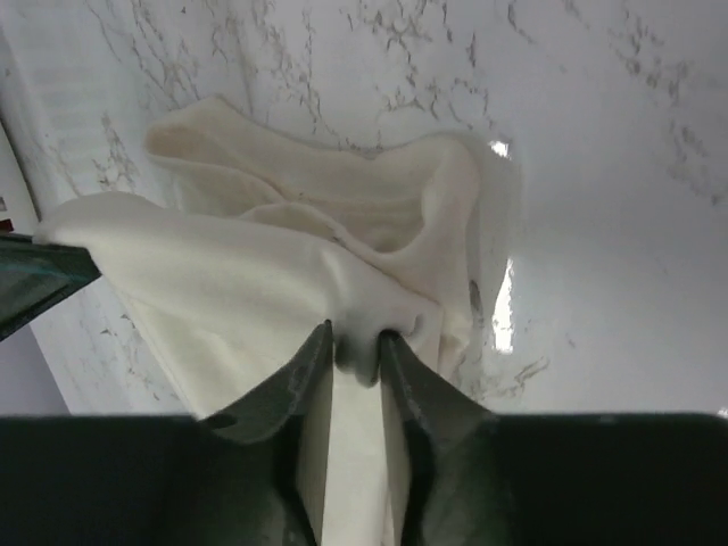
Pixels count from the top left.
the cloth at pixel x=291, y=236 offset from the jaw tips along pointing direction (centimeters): 3.4
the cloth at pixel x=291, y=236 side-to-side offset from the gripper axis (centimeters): left 2.3
